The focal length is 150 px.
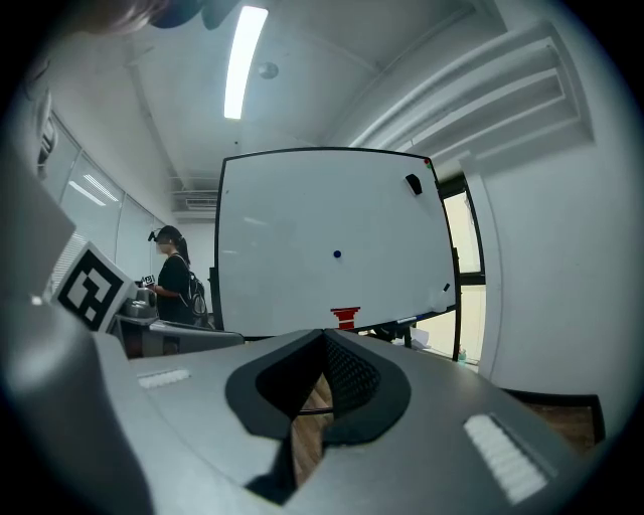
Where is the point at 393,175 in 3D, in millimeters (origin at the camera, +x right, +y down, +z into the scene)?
(377, -424, 728)

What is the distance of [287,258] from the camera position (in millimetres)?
638

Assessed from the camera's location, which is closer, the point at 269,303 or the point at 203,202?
the point at 269,303

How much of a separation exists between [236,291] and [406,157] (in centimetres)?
115.3

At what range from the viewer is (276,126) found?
1937 millimetres

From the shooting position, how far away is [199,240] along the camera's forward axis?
359.2 centimetres

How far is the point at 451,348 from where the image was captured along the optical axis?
43.85 inches

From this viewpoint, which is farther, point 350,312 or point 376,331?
point 376,331

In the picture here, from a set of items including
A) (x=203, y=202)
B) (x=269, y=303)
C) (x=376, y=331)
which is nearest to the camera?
(x=269, y=303)

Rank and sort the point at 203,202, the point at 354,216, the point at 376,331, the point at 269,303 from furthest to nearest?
the point at 203,202
the point at 376,331
the point at 354,216
the point at 269,303

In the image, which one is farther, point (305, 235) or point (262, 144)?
point (262, 144)

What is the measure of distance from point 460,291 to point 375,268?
556 millimetres

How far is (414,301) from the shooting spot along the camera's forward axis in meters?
0.656

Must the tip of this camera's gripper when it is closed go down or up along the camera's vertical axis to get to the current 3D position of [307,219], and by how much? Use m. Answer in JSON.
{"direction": "up", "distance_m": 0.205}

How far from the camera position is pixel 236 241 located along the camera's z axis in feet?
2.072

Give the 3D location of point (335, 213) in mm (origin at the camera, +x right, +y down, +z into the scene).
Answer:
(52, -182, 676)

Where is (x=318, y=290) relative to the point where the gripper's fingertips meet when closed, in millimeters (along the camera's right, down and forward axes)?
(-17, 101, 525)

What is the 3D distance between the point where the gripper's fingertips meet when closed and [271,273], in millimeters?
566

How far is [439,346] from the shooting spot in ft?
4.051

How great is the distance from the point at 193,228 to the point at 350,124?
4704mm

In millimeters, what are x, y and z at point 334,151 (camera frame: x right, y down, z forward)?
(55, -547, 720)

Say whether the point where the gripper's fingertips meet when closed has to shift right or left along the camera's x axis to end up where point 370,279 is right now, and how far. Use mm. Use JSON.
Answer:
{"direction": "right", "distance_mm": 213}

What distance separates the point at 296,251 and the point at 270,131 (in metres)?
2.552

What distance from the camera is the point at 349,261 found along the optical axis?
0.655 m

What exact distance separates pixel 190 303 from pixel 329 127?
2.887m

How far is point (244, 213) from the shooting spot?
2.125ft

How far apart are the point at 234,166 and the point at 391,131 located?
1120mm
